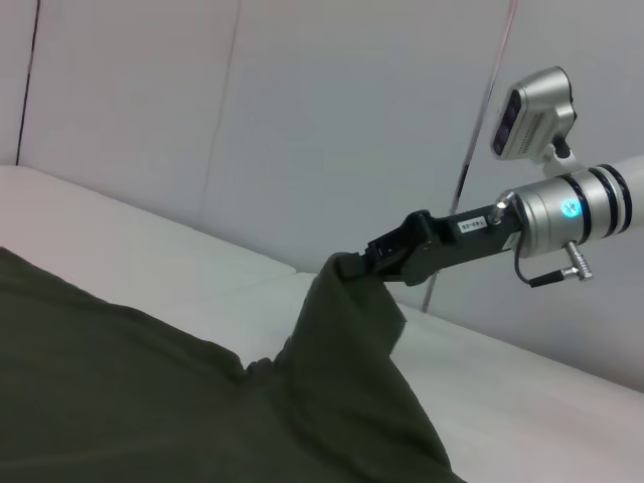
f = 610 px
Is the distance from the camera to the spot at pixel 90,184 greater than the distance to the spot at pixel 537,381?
yep
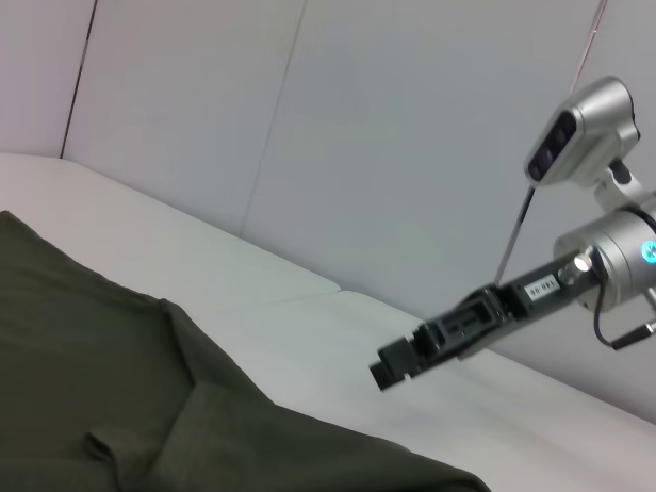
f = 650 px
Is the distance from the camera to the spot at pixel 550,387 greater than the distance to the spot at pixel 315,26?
nope
